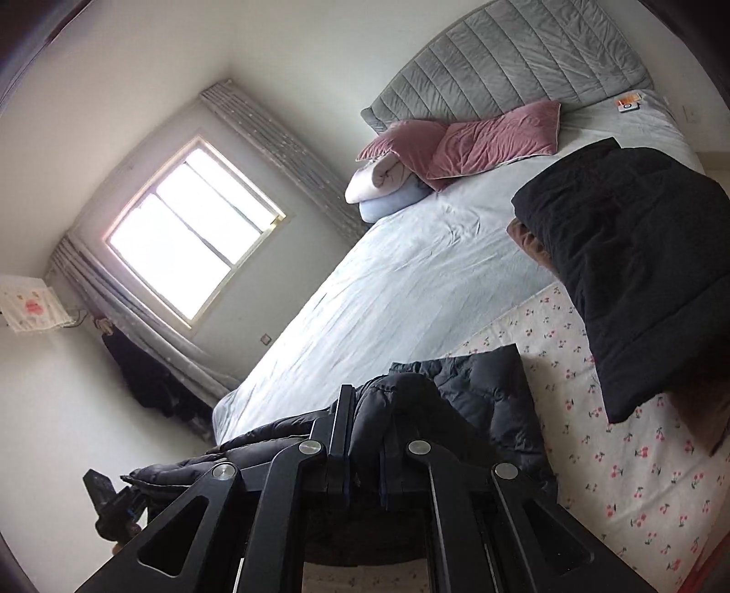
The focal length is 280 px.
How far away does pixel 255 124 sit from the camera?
2051 millimetres

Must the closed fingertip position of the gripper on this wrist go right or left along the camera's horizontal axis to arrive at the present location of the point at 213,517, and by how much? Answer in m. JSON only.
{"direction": "left", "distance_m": 0.036}

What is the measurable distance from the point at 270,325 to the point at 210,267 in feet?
2.625

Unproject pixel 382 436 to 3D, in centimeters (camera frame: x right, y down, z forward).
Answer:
(0.5, 3.8, 8.7)

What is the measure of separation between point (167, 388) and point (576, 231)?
2.451m

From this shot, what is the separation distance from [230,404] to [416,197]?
146.4 cm

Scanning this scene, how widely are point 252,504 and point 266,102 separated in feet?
10.200

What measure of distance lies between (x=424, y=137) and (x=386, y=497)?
156.8cm

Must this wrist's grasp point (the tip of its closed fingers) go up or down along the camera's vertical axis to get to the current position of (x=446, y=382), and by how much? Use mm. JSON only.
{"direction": "down", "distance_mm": 59}

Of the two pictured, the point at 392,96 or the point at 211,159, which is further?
the point at 211,159

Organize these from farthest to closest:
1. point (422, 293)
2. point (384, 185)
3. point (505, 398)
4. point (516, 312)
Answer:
point (384, 185) → point (422, 293) → point (516, 312) → point (505, 398)

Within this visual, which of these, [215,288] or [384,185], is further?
[215,288]

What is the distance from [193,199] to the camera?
2.156 m

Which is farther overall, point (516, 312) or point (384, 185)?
point (384, 185)

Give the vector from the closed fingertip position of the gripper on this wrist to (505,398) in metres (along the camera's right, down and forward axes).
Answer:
(0.181, 0.066, 0.198)

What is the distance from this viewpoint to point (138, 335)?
1.676m

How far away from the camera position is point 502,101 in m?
0.924

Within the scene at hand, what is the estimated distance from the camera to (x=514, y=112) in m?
0.812

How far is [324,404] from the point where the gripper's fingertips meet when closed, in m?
0.625

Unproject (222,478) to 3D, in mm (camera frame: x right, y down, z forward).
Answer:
(-39, 43, 61)

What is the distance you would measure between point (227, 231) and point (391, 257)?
1972 mm

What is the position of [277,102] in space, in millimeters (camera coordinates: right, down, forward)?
(-844, -2064, 1976)

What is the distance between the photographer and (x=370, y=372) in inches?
26.19

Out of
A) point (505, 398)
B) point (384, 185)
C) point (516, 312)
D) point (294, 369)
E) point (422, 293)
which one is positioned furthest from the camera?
point (384, 185)

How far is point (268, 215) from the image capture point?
8.183 ft

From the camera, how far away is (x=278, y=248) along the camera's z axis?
8.019ft

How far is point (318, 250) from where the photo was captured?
8.483 ft
